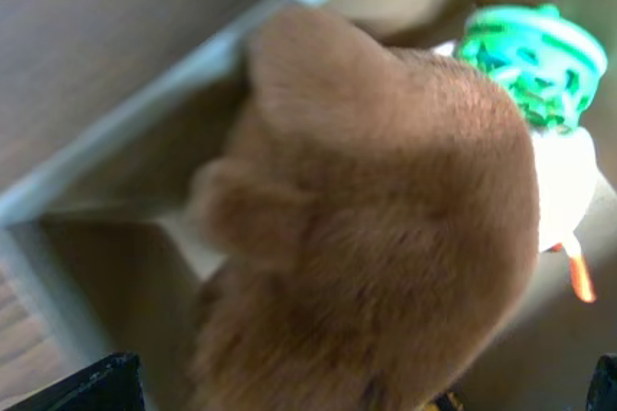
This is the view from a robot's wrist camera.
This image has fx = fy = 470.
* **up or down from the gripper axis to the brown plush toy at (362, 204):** up
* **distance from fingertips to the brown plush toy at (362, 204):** 3.9 cm
